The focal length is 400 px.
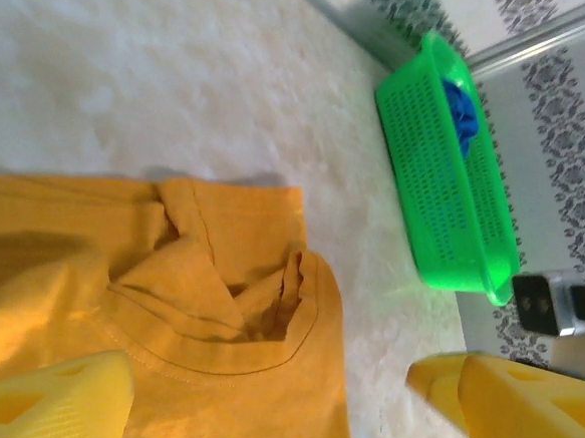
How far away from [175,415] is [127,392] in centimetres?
11.8

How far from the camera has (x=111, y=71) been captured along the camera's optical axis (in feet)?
0.81

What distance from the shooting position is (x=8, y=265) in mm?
168

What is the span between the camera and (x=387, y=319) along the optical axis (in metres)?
0.45

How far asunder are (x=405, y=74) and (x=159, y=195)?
408mm

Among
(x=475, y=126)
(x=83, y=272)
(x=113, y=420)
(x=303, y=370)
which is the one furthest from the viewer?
(x=475, y=126)

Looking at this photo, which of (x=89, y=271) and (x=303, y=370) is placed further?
(x=303, y=370)

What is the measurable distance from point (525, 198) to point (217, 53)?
1.931 feet

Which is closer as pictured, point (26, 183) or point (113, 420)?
point (113, 420)

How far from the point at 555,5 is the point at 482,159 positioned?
250mm

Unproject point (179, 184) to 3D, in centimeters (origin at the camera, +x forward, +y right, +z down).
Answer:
(25.1, -7.2, -2.1)

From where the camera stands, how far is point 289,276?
11.86 inches

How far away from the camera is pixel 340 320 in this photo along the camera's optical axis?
0.31m

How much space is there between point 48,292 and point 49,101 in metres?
0.11

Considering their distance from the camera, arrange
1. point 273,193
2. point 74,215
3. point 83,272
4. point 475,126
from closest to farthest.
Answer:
point 83,272
point 74,215
point 273,193
point 475,126

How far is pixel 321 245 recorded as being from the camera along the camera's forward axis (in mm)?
381

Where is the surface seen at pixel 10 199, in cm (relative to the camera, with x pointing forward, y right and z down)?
(18.2, -13.1, -0.9)

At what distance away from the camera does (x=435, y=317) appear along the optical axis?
56.7 centimetres

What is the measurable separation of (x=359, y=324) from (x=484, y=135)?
0.46m

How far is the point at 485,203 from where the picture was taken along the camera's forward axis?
68.5 centimetres

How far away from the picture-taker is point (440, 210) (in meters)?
0.51

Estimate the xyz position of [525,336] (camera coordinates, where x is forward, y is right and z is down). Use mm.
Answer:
(655, 393, 198)
